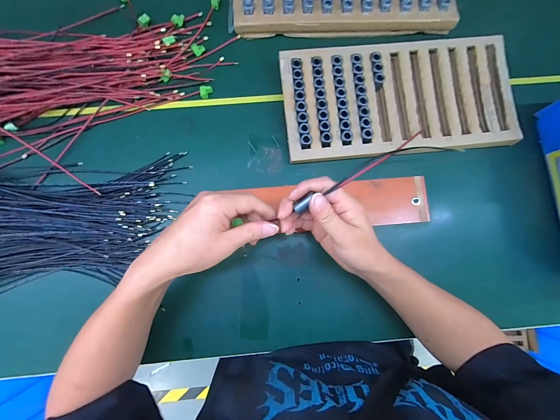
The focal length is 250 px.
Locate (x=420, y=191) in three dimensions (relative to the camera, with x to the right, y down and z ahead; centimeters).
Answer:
(22.0, -2.9, 39.8)

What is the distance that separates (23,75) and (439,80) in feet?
2.084

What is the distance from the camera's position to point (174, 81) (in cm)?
41.8

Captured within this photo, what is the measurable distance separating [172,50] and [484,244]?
615 mm

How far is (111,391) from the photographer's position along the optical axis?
11.26 inches

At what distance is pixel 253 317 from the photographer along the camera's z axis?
38.2 centimetres

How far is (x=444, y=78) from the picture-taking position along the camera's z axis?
40.7 centimetres

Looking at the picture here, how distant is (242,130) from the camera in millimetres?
410

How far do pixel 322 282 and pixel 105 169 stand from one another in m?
0.383

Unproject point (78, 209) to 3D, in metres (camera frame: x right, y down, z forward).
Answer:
(-0.296, -0.001, 0.374)

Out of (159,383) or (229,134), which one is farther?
(159,383)

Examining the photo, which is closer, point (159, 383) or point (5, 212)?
point (5, 212)

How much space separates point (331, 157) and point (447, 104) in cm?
20.8

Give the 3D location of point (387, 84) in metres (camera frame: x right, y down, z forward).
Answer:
(0.172, -0.200, 0.405)

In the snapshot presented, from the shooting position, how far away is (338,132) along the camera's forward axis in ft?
1.272

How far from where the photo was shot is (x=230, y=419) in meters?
0.248

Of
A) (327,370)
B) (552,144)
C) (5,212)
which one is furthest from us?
(552,144)

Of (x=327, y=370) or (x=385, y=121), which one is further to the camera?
(x=385, y=121)

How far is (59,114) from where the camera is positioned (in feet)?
1.338

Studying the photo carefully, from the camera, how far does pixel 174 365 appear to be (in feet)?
3.368

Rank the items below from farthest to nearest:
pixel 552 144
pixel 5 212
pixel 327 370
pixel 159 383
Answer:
1. pixel 159 383
2. pixel 552 144
3. pixel 5 212
4. pixel 327 370

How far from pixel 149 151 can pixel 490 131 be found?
54.1cm

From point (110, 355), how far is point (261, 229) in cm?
21.6
